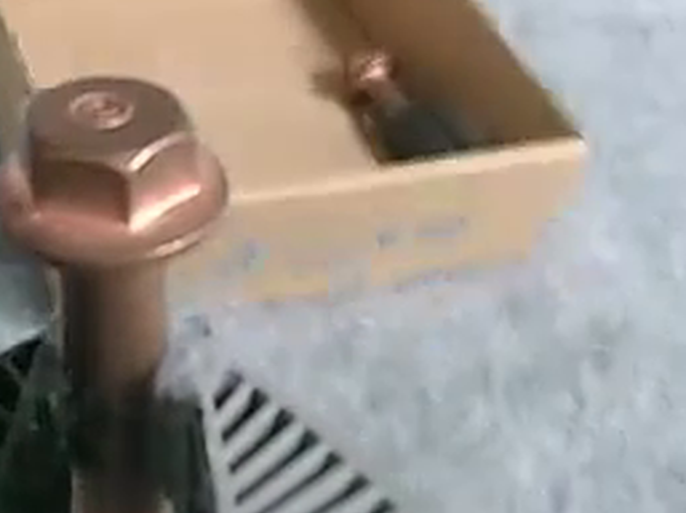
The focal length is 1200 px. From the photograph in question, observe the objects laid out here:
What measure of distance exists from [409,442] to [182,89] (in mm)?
143

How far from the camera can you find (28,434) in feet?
0.357

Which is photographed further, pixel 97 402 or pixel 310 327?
pixel 310 327

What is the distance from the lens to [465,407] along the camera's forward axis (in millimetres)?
348

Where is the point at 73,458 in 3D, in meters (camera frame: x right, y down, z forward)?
(-0.027, 0.020, 0.120)

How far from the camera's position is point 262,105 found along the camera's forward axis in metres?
0.407

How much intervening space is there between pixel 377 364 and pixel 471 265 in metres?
0.053

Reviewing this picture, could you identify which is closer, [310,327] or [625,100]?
[310,327]

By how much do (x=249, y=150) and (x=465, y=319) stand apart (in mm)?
86

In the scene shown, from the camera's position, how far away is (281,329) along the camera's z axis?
345 mm

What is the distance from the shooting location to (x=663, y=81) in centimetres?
48.8

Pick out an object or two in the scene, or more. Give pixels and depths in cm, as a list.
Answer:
- copper bolt (110, 188): 10.2 cm

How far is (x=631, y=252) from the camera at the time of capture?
1.358ft

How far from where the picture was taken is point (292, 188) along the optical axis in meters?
0.312

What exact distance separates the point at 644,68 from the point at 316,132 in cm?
15.5

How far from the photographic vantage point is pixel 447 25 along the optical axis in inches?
16.16

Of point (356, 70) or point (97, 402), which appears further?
point (356, 70)

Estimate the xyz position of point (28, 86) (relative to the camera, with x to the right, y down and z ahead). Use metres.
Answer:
(-0.085, -0.046, 0.316)
